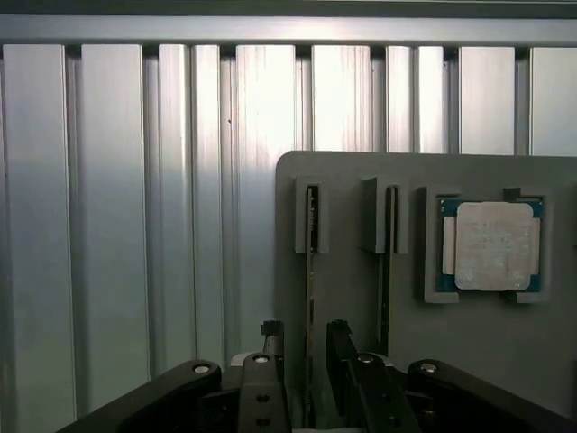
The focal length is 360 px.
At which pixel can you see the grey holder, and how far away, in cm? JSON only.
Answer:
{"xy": [347, 271], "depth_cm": 18.2}

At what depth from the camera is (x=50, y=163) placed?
0.183 meters

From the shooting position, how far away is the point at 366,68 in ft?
0.617

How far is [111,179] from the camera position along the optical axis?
0.184 m

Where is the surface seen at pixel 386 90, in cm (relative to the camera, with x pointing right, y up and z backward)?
(5.3, 7.0, -18.9)

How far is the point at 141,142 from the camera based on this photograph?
18.4cm

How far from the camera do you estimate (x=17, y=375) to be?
18.5 cm

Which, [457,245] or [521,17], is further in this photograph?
[521,17]

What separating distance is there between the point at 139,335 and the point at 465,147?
20.0cm

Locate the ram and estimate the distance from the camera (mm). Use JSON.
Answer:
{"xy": [310, 262], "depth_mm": 161}

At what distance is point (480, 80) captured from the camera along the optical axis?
0.622 feet

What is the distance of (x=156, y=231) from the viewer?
187mm

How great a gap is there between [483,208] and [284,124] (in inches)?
4.23

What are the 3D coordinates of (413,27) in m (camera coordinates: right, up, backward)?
(0.067, 0.103, -0.188)

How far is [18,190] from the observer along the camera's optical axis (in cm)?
18.3

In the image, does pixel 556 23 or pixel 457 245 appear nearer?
pixel 457 245

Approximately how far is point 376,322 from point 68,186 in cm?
17.5

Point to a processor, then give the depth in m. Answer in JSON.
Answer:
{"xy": [492, 244], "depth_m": 0.170}

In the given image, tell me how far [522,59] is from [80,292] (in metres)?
0.270
